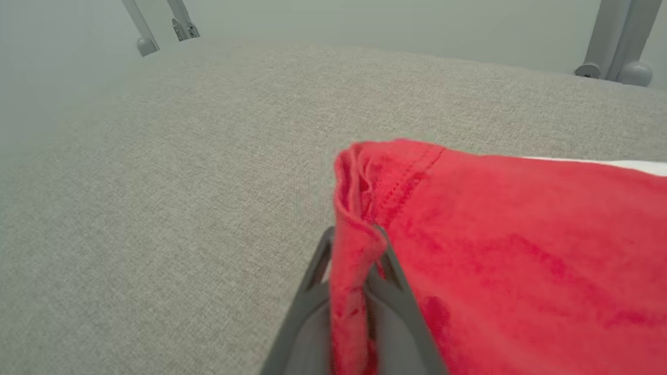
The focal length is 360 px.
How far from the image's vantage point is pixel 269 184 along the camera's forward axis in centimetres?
24.3

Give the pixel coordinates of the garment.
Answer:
[568,274]

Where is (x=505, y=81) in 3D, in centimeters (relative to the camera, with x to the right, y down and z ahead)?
(14.1, -8.6, 29.8)

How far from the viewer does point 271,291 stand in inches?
7.17

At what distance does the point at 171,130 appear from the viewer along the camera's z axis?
323 millimetres

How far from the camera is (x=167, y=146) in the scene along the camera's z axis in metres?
0.30

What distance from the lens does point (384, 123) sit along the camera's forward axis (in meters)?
0.27

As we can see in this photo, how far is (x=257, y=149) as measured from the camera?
274mm

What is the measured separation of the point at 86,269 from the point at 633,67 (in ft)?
2.24

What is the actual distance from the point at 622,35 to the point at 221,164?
56.4 cm

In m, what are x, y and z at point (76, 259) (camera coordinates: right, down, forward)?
(-0.167, 0.047, 0.233)

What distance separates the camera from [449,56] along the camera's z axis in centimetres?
65.1

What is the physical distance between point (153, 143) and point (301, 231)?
18.3 cm

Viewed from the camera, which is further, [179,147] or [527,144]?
[179,147]

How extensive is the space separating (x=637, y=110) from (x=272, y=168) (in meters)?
0.25

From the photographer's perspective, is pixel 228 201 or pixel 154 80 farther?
pixel 154 80

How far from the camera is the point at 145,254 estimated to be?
0.22 m

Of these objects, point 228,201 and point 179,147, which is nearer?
point 228,201
